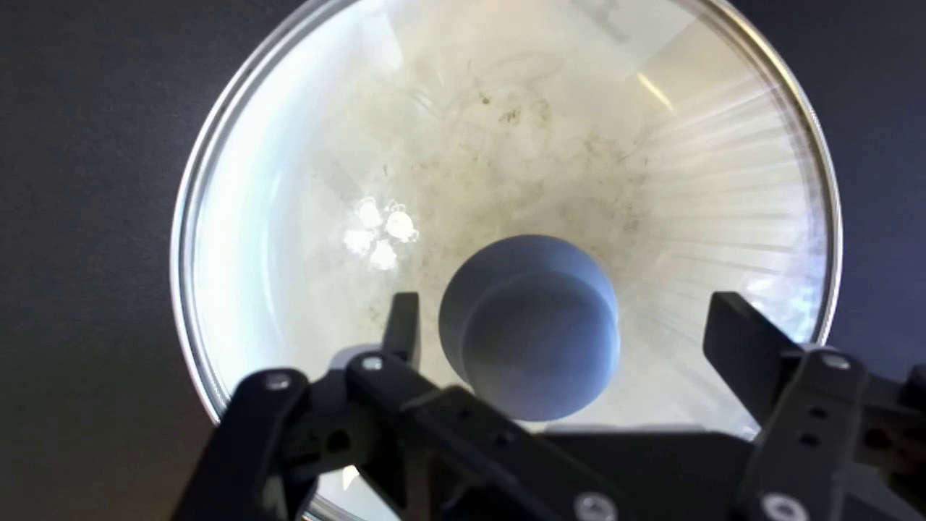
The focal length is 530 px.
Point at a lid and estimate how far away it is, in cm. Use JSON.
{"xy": [432, 127], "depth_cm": 26.8}
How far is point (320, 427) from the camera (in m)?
0.112
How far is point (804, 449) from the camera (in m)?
0.083
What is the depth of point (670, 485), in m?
0.084
